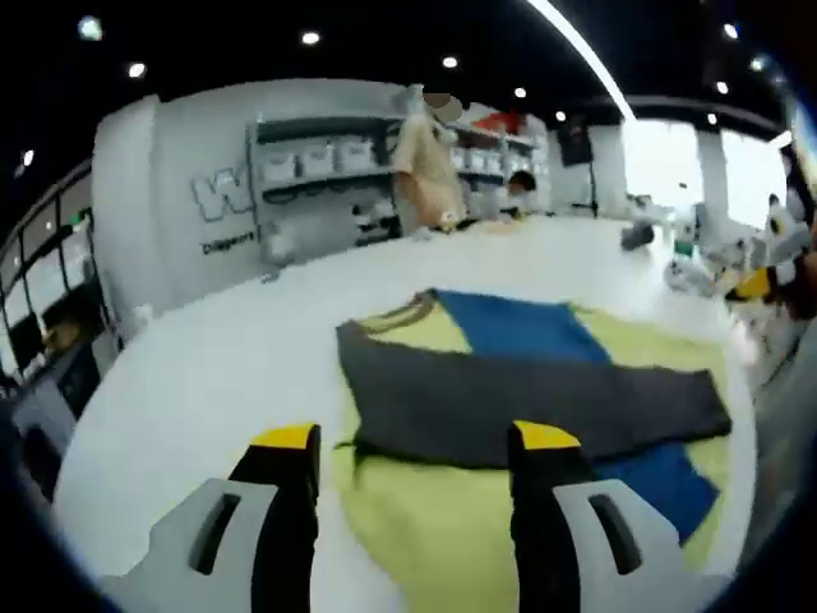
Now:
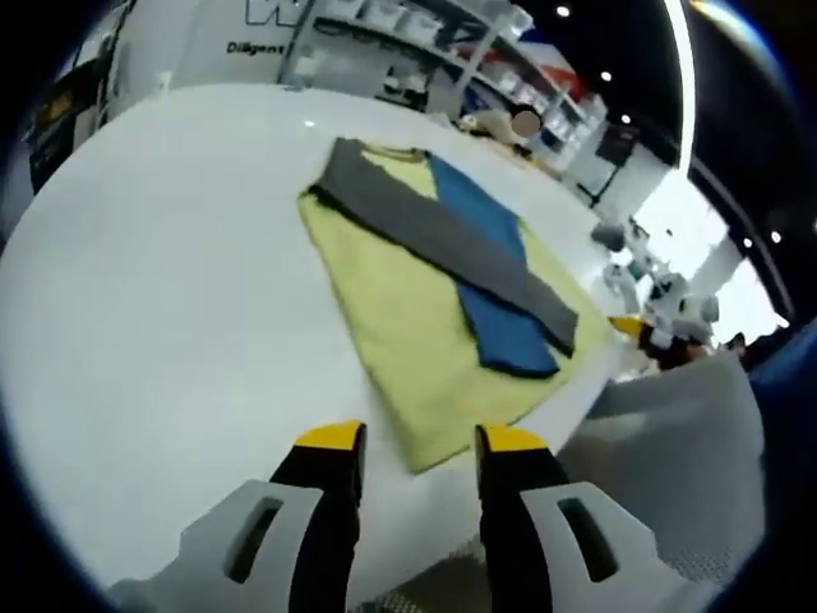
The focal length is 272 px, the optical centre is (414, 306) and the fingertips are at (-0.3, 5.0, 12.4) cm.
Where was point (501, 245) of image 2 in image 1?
[570, 358]
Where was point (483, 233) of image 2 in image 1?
[544, 359]
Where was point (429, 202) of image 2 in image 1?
[468, 360]
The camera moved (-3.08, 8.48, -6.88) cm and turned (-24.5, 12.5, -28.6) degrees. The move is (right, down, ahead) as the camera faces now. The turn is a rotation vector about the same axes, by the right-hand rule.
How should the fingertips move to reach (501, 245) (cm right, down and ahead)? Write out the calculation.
Match in image 1: (570, 358)
Lens distortion: too large to triangulate
Depth by eye ≈ 31.8 cm
Right of the camera ≈ 10.6 cm
Down from the camera ≈ -7.5 cm
From the fingertips = (right, down, depth) - fingertips = (10.6, -7.5, 31.8) - (-0.3, 5.0, 12.4) = (10.9, -12.5, 19.4) cm
Is that point where the fingertips would close? no
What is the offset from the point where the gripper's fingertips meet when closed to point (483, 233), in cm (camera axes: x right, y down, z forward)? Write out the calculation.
Match in image 1: (544, 359)
Lens distortion: too large to triangulate
Depth by eye ≈ 32.2 cm
Right of the camera ≈ 8.5 cm
Down from the camera ≈ -9.2 cm
From the fingertips = (right, down, depth) - fingertips = (8.5, -9.2, 32.2) - (-0.3, 5.0, 12.4) = (8.8, -14.2, 19.8) cm
Is that point where the fingertips would close? no
